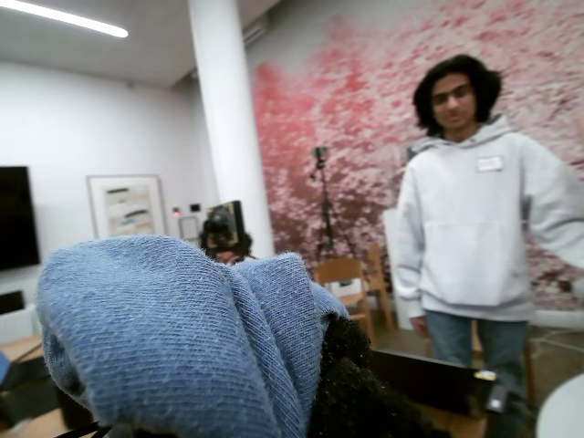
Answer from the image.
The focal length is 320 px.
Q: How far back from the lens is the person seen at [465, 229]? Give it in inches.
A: It's 39.0 inches away.
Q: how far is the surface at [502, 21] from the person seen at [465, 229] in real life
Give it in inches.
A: Best guess: 84.1 inches.
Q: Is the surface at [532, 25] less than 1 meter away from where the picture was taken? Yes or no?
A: no
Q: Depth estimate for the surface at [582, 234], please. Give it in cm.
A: I'd estimate 86.4 centimeters.
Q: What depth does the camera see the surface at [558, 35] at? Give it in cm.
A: The camera is 208.4 centimeters from the surface at [558, 35].
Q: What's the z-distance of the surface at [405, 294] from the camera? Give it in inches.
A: The camera is 45.8 inches from the surface at [405, 294].
